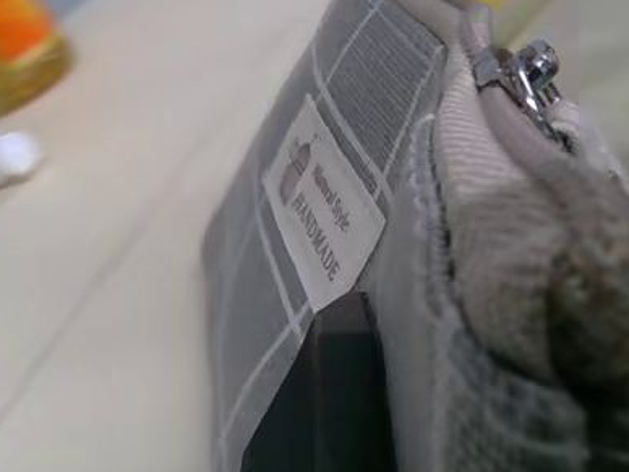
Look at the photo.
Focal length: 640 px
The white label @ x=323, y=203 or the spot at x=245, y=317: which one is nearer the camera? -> The white label @ x=323, y=203
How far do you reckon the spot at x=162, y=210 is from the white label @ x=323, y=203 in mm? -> 186 millimeters
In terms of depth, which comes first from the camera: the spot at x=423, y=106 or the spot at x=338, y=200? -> The spot at x=423, y=106
